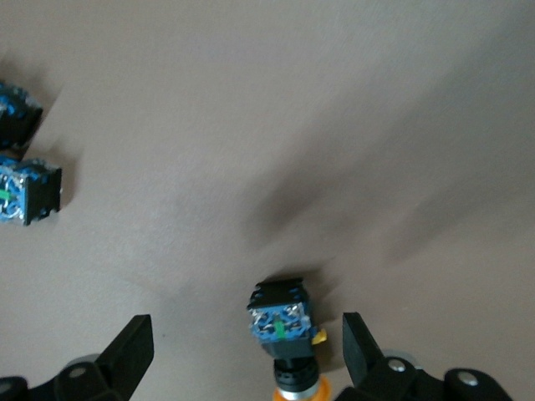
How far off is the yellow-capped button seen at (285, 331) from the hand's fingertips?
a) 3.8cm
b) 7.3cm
a
